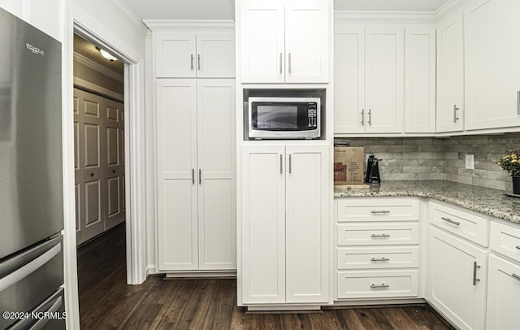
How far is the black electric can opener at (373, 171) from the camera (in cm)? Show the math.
Edge pixels: (373, 154), (372, 183)
Physical size ≈ 27.1 cm
Apparent size = √((373 − 372)² + (183 − 154)²) = 29 px
Focal length ≈ 300 px
Distance from the camera = focal length × physical size / apparent size = 300 × 27.1 / 29 = 280.3 cm
